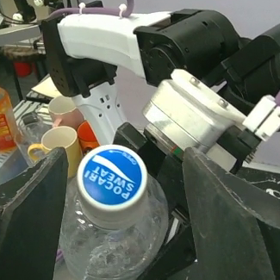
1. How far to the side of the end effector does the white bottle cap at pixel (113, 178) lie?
Left by 0.004 m
